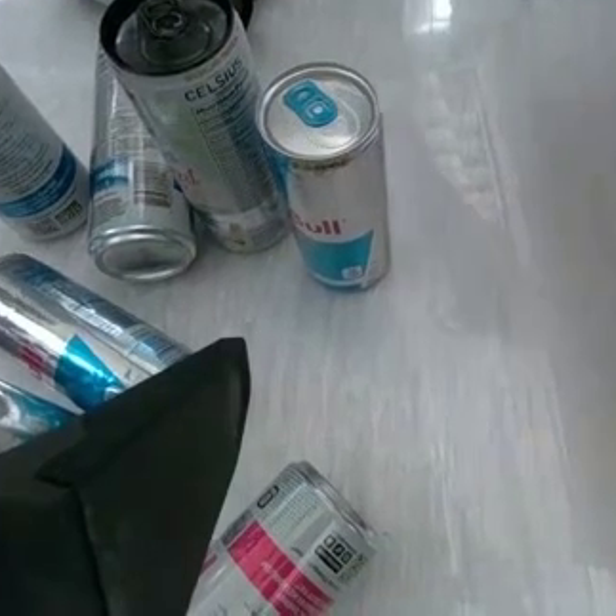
My fingers vs the blue-labelled can @ (92, 349): how far apart, left to right? Tell me briefly. -> Maybe 16 cm to the left.
Is the red-marked can @ (290, 552) further left than the gripper is? Yes or no? -> Yes.
What distance separates the blue-labelled can @ (92, 349) from the camera? Tell me briefly. -> 30 cm, roughly.
Tell me the distance between the camera and the red-marked can @ (290, 552). Tell me briefly. -> I'd say 25 cm.
